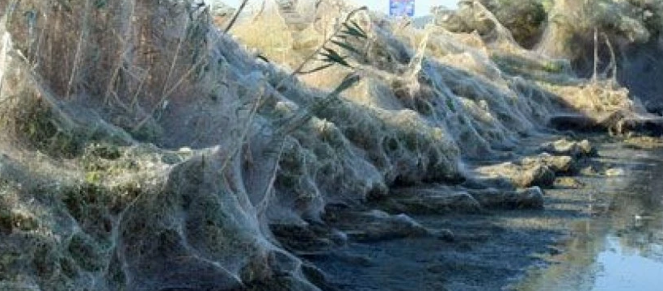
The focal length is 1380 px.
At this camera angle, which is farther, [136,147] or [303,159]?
[303,159]

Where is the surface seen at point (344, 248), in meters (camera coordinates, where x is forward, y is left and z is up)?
(10.91, -0.10, -0.81)

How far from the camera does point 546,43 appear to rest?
101ft

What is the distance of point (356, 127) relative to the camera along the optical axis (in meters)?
14.6

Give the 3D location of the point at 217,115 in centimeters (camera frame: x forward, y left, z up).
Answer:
(934, 77, 20)

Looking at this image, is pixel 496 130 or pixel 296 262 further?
pixel 496 130

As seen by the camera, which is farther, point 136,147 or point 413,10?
point 413,10

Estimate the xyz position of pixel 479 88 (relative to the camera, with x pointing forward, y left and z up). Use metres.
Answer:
(22.94, -2.45, 0.94)

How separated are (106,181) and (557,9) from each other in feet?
75.3

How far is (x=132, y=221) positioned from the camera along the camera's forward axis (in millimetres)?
7988

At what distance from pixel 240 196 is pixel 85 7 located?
1.65m

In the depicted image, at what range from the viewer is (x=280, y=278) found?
28.4 ft

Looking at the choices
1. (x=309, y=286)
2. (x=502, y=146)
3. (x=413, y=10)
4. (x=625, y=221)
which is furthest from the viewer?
(x=413, y=10)

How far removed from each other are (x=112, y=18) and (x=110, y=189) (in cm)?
161

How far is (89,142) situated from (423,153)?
782cm

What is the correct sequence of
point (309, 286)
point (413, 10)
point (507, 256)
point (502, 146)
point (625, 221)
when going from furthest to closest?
point (413, 10), point (502, 146), point (625, 221), point (507, 256), point (309, 286)

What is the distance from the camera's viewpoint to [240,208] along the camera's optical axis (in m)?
8.85

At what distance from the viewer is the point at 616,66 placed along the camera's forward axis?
2996 cm

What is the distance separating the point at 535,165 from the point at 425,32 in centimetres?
638

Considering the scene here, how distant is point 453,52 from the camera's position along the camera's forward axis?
2492 cm

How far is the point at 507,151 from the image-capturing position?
776 inches

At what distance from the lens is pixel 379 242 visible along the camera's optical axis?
37.5 feet

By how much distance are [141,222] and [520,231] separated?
17.8ft
